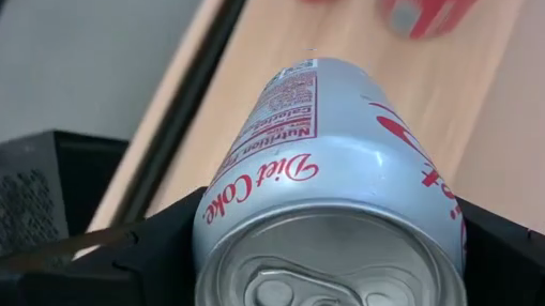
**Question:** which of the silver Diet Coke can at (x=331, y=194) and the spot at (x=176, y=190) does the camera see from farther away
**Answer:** The spot at (x=176, y=190).

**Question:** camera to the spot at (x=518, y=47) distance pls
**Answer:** Approx. 29.7 centimeters.

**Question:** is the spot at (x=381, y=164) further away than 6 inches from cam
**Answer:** No.

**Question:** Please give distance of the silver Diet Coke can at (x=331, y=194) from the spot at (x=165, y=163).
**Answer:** Approx. 26.3 centimeters.

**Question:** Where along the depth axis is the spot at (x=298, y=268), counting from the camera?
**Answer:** Approx. 6.8 centimeters.

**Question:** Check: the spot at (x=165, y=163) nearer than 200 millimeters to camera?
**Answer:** No.

